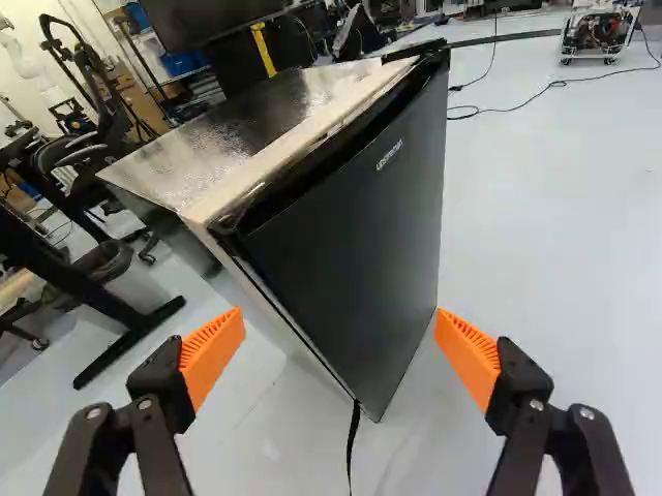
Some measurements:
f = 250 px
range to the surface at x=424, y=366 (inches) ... 31.8
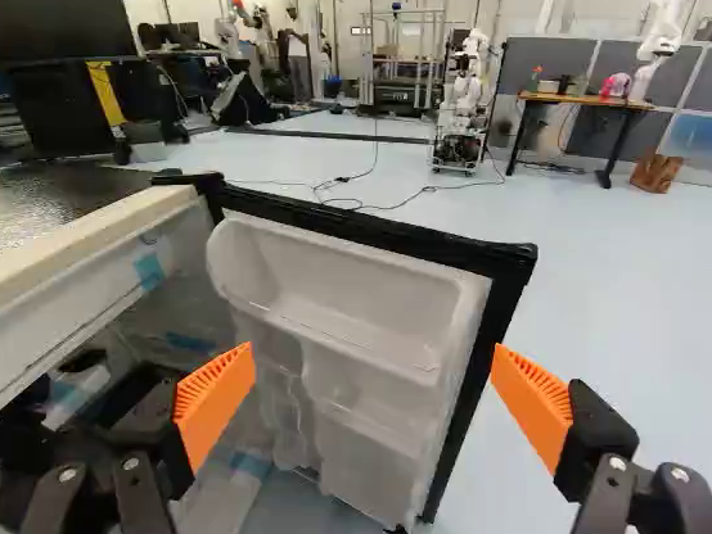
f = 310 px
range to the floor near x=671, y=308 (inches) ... 56.2
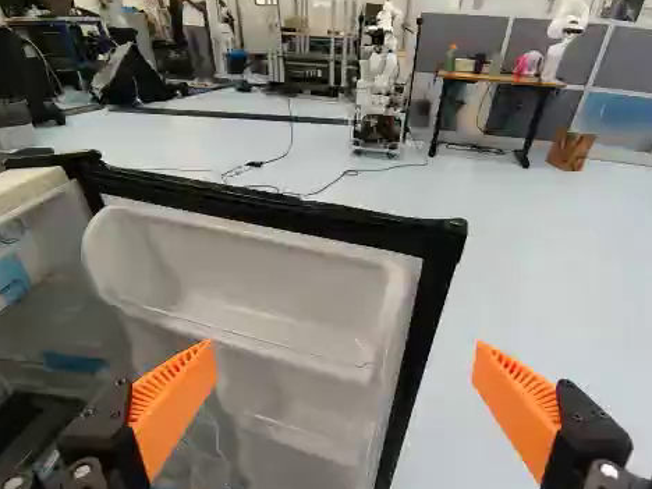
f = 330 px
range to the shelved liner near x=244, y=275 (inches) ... 16.9
